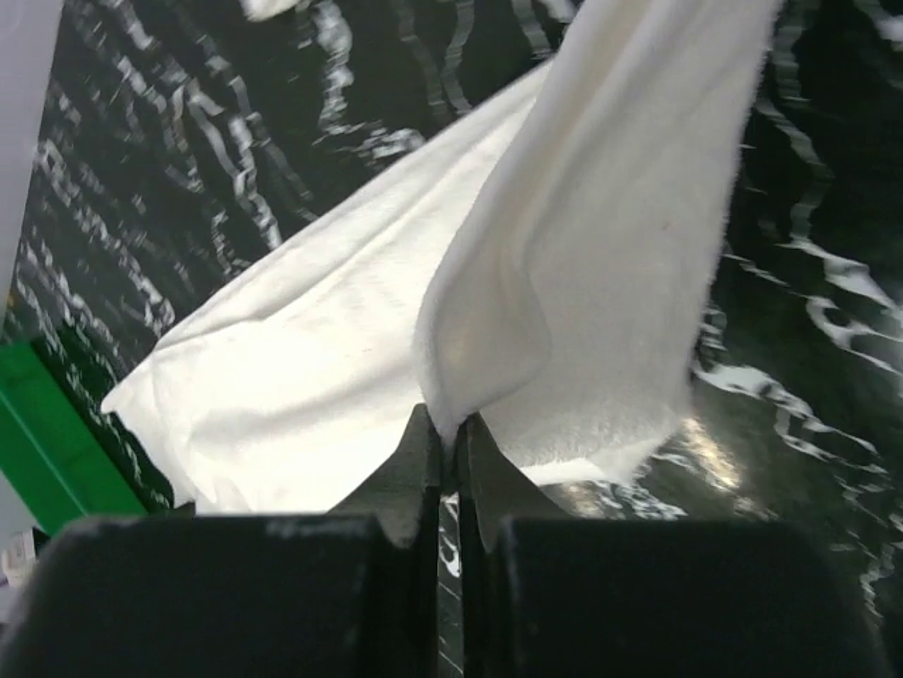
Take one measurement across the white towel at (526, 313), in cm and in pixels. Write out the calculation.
Physical span ≈ 20.3 cm
Opposite edges: (404, 159), (641, 459)
Span in pixels = √((641 - 404)² + (459 - 159)²) = 382 px
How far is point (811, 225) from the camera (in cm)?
21.5
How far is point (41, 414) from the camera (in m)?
0.699
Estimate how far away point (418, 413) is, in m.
0.138
